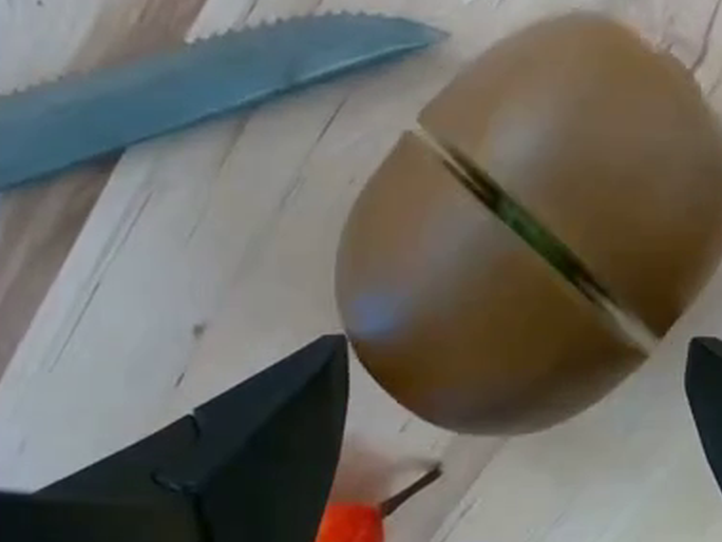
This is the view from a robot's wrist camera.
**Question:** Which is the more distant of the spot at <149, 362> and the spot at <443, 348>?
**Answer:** Comparing the spot at <443, 348> and the spot at <149, 362>, the more distant object is the spot at <149, 362>.

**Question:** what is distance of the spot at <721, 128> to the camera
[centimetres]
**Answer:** The estimated depth of the spot at <721, 128> from the camera is 8.4 centimetres.

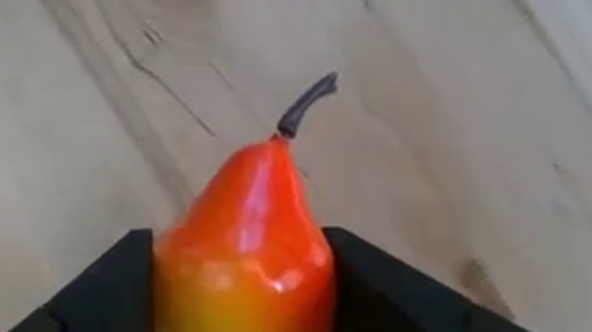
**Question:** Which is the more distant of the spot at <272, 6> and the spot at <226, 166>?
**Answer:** Comparing the spot at <226, 166> and the spot at <272, 6>, the more distant object is the spot at <272, 6>.

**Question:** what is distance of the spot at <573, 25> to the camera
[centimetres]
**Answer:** The estimated depth of the spot at <573, 25> from the camera is 12.8 centimetres.

